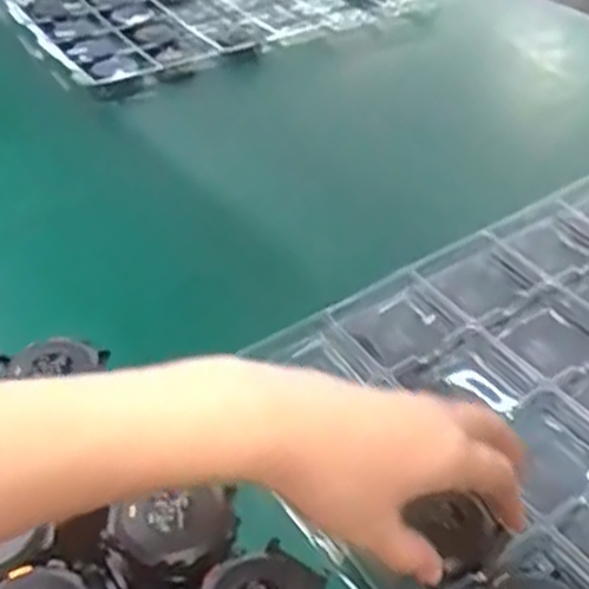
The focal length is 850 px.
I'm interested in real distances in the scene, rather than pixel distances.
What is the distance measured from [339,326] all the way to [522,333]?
117mm

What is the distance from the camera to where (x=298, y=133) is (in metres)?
0.97

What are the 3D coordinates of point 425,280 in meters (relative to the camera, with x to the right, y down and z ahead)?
(0.086, -0.010, 0.558)

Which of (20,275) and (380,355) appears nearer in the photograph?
(380,355)

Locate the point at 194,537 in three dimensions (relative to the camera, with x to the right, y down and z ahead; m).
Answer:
(-0.042, 0.101, 0.358)

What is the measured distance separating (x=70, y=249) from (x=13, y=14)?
0.26 m

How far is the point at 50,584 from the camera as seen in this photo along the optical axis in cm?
33.4

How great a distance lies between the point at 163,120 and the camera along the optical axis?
2.819 feet

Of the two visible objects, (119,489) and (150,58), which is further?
(150,58)

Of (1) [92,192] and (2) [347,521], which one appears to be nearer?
(2) [347,521]

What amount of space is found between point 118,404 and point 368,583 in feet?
0.58

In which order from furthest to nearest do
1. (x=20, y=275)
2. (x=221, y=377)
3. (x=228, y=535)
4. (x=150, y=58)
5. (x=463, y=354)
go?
1. (x=20, y=275)
2. (x=150, y=58)
3. (x=463, y=354)
4. (x=228, y=535)
5. (x=221, y=377)

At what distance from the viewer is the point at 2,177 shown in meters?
0.86

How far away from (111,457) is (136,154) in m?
0.64

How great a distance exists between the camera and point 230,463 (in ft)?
0.99

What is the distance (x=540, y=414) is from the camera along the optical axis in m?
0.48

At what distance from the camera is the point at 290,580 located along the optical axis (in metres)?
0.34

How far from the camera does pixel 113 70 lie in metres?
0.81

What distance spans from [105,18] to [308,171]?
0.29 m

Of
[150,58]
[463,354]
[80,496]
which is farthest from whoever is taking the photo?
[150,58]

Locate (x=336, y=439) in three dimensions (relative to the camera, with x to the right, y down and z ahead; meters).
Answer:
(0.016, 0.054, 0.318)

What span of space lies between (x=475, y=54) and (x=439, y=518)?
2.346ft

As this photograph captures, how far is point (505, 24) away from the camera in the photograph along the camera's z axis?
3.227 feet
